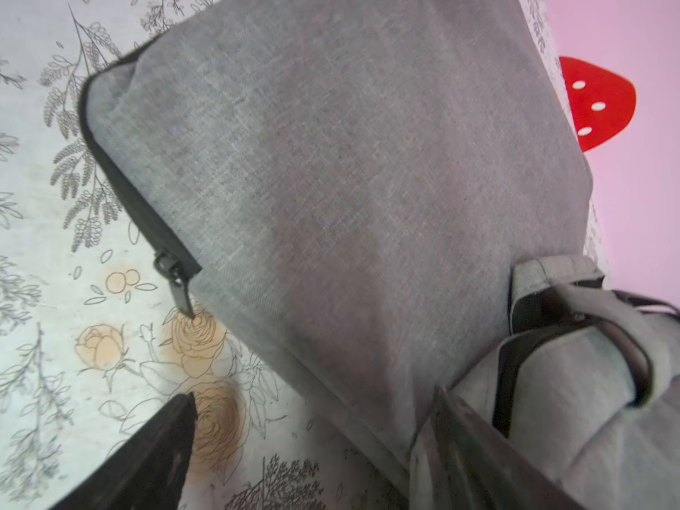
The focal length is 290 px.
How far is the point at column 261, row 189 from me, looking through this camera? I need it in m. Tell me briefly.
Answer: The estimated depth of the point at column 261, row 189 from the camera is 0.109 m.
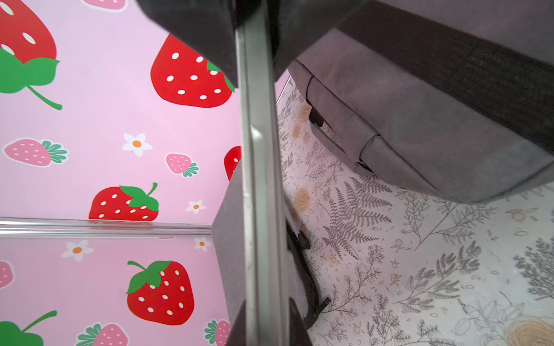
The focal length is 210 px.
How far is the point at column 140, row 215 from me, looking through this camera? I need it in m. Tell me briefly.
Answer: The estimated depth of the point at column 140, row 215 from the camera is 0.644 m.
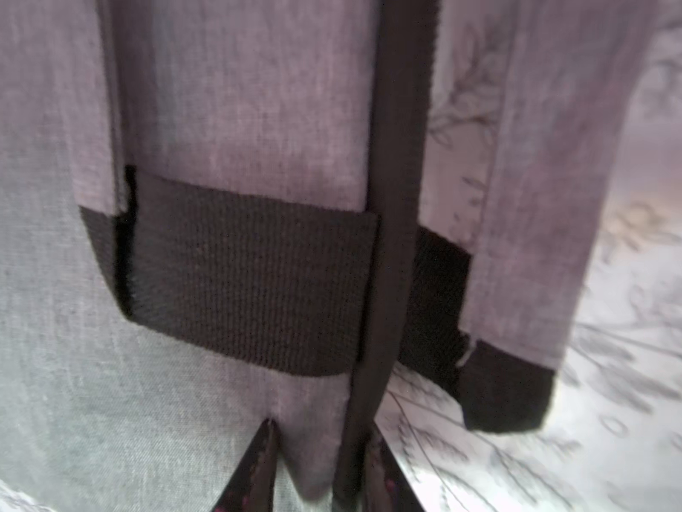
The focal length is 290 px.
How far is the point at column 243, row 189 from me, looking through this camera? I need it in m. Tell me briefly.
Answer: The estimated depth of the point at column 243, row 189 from the camera is 0.067 m.
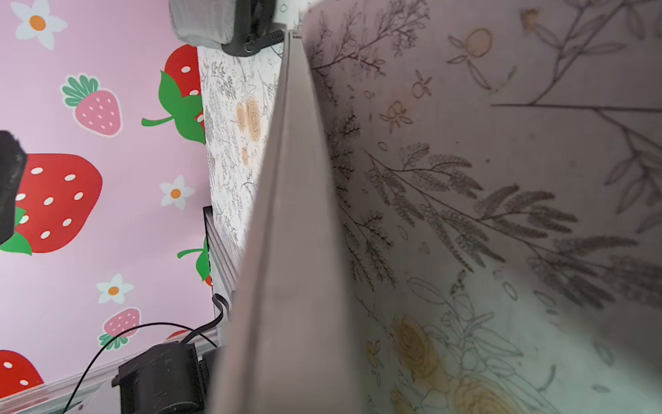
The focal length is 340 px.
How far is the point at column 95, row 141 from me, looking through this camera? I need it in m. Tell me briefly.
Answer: The estimated depth of the point at column 95, row 141 from the camera is 0.499 m.
